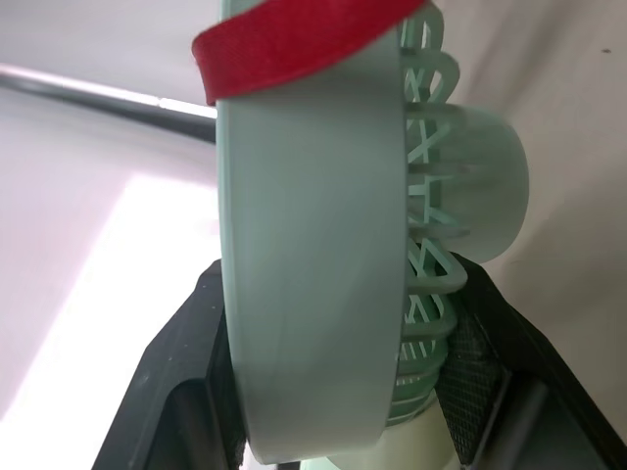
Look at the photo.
Question: From where the camera sits, does the spot at (97, 199) lie nearer than the spot at (373, 441)? Reply YES or NO.
Answer: NO.

Question: Camera distance of the spot at (35, 45) (meters)?
Answer: 0.812 meters.

Question: Estimate how far the spot at (517, 328) lies from the spot at (440, 324) in the physical scene. In meters, please.
Answer: 0.012 meters.

Question: What's the range from the camera to the spot at (377, 365) (meters)?
Answer: 0.060 meters.

Question: Depth estimate for the spot at (455, 365), please. In meters, please.
Answer: 0.070 meters.

Question: What is the distance between the spot at (35, 45) and the spot at (377, 365), measured point to point (meters)?
Answer: 1.053 meters.

